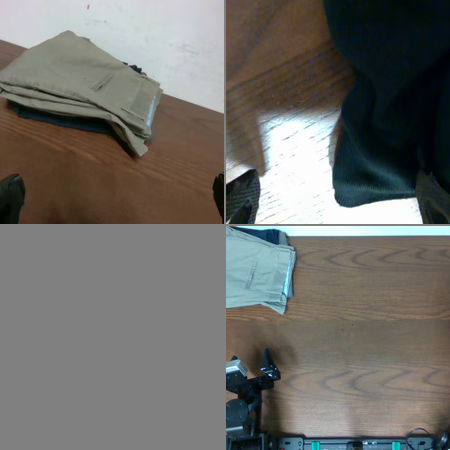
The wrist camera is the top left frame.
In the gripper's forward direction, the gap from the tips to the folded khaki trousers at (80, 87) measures 253 millimeters.
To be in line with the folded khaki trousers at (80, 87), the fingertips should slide 65 millimeters to the left.
